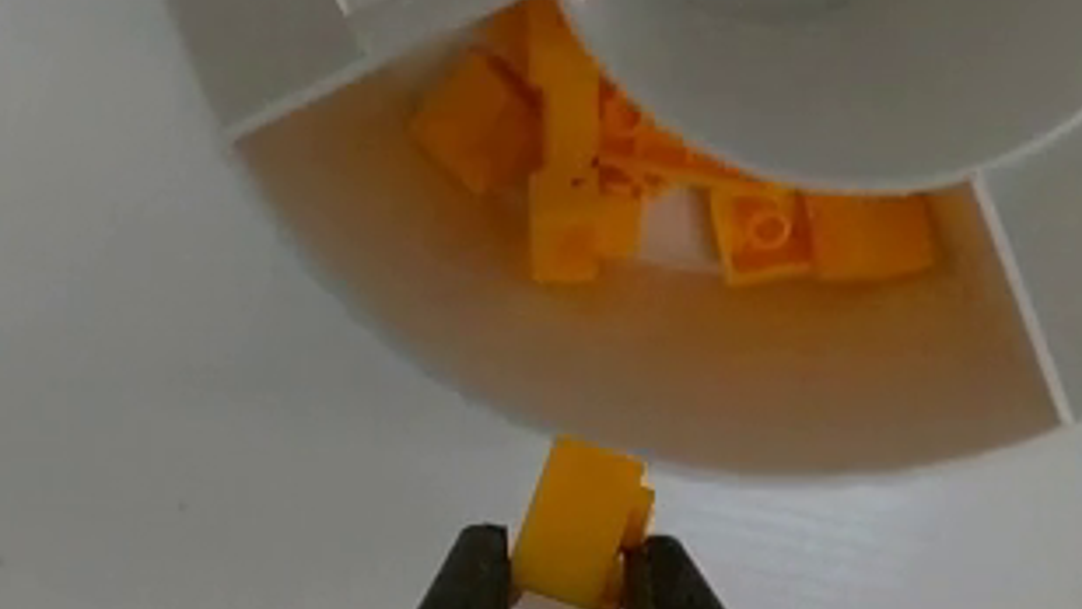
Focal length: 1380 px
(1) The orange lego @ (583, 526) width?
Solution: 0.011 m
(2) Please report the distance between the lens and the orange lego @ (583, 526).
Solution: 0.137 m
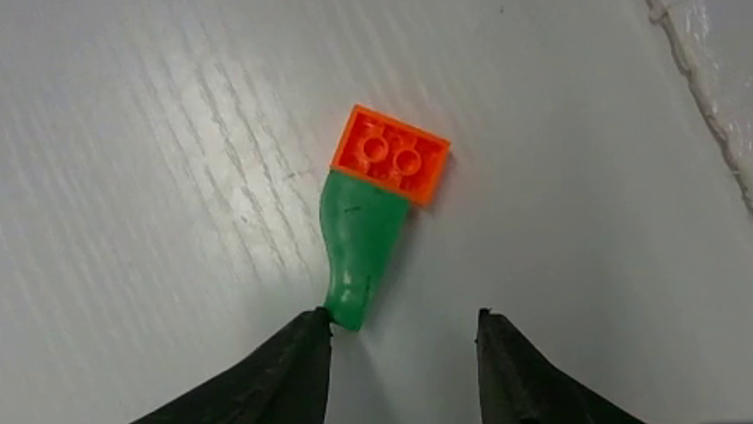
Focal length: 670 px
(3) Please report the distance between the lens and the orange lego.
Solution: 0.157 m
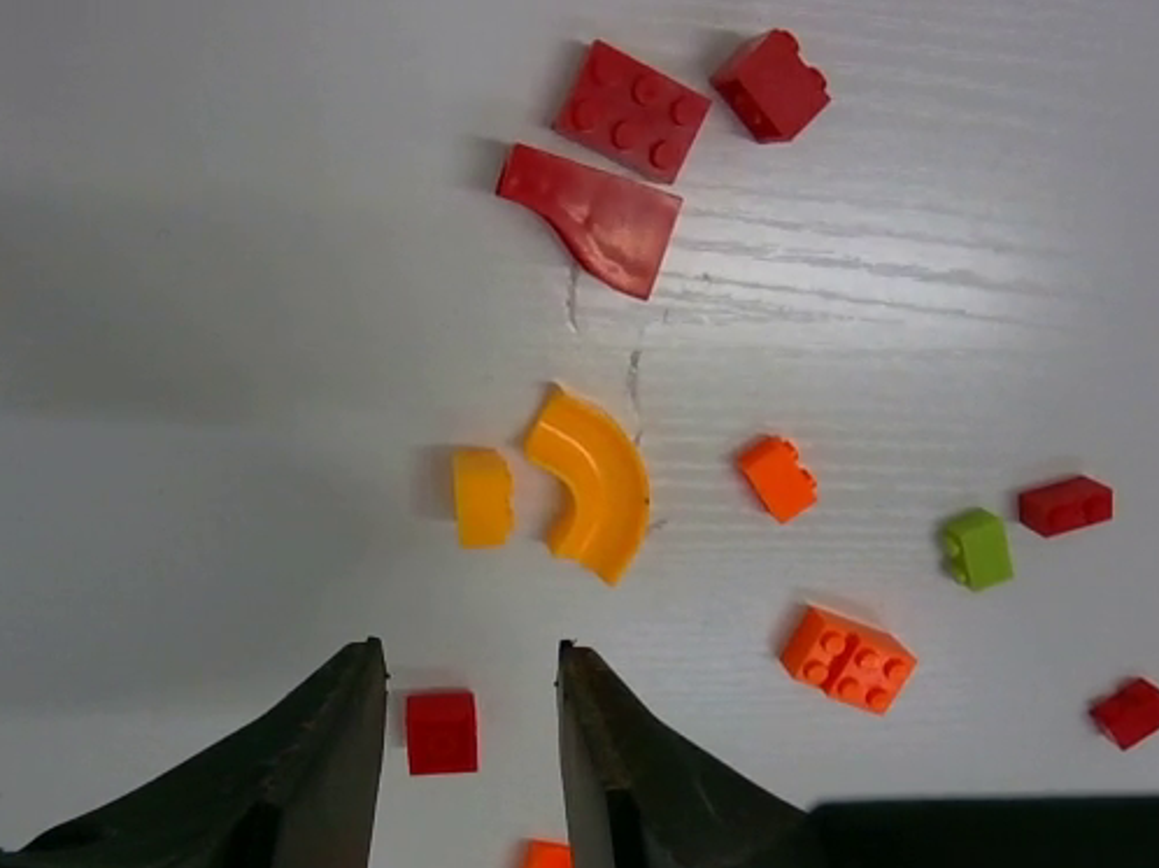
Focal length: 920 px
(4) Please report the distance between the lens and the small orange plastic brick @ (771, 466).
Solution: 0.193 m
